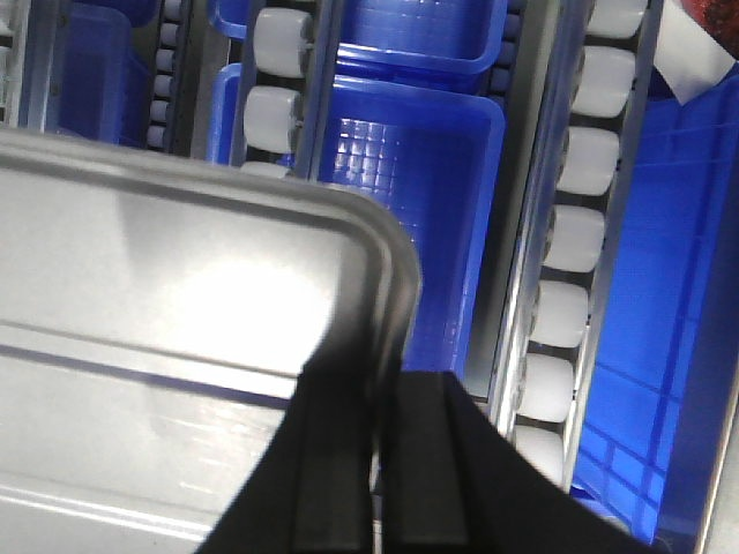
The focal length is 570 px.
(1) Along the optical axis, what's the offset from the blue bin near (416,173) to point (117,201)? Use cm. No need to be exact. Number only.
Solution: -69
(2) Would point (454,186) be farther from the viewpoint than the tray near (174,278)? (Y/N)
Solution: Y
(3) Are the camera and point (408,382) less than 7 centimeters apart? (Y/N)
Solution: N
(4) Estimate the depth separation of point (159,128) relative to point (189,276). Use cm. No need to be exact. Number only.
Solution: 70
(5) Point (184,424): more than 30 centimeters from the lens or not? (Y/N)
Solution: N
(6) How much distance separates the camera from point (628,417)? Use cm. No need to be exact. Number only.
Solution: 47
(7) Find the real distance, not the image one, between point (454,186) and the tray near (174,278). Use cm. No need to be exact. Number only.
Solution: 71
